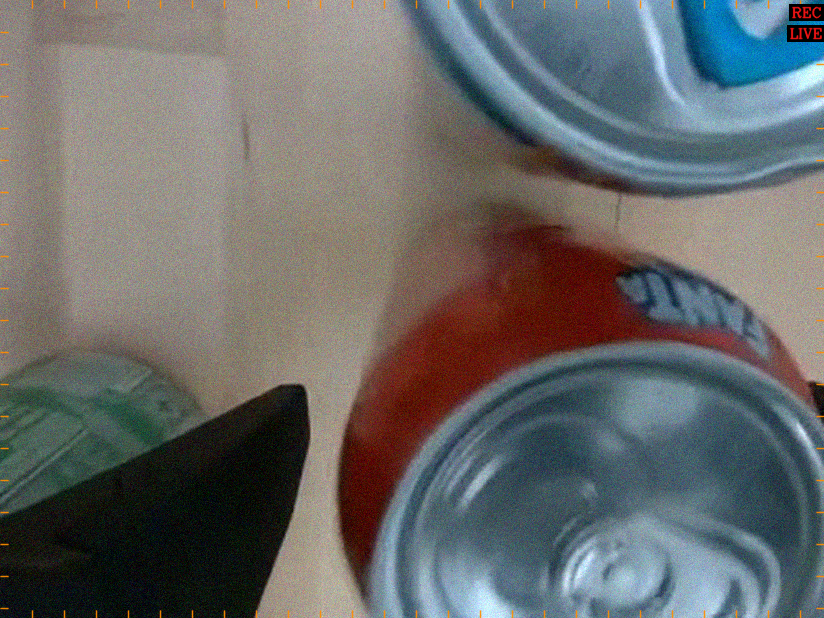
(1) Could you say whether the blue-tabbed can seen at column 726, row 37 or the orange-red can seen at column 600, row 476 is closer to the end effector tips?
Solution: orange-red can
